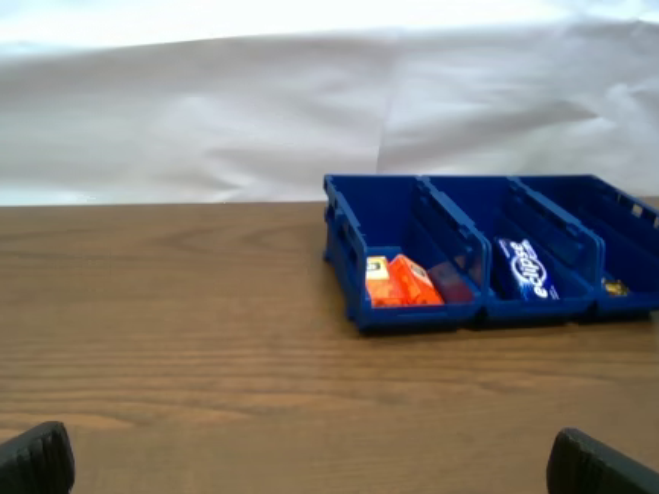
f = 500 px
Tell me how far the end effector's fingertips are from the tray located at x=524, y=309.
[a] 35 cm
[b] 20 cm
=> a
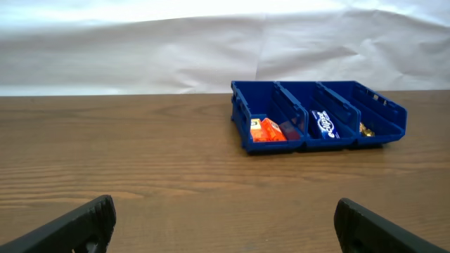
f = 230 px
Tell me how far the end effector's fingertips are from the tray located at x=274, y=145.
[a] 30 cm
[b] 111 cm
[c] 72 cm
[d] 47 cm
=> a
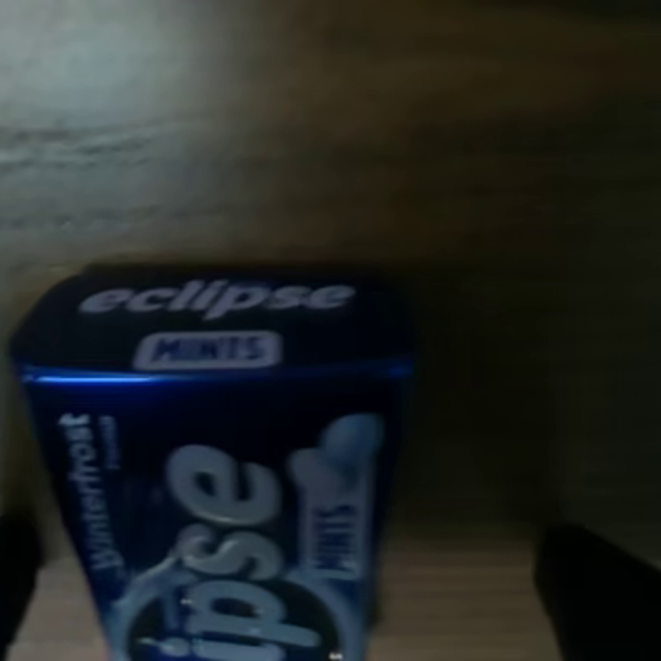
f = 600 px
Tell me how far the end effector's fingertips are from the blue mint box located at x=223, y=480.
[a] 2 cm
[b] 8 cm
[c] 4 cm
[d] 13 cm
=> c
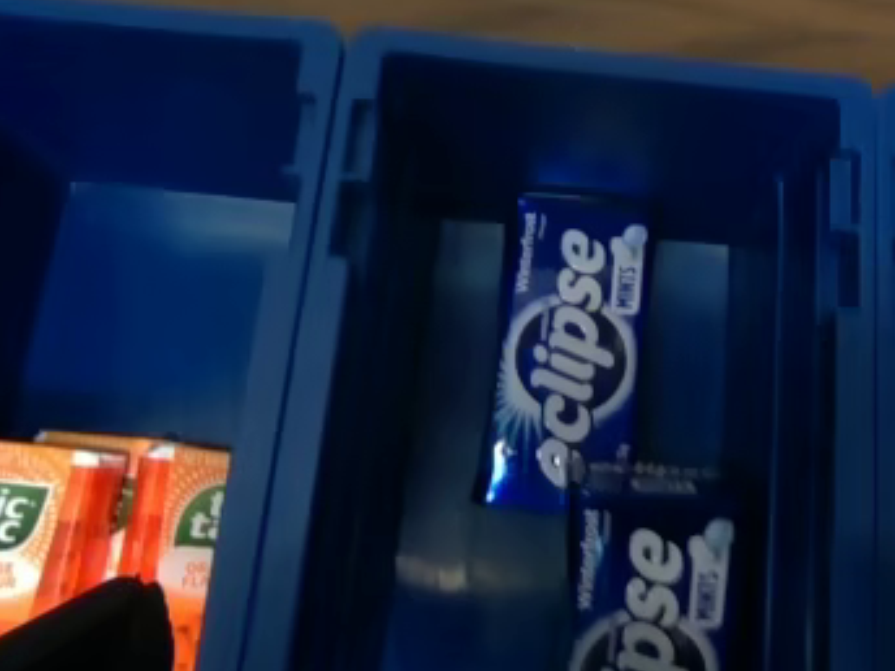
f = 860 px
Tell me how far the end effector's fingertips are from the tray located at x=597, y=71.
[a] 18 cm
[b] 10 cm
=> b
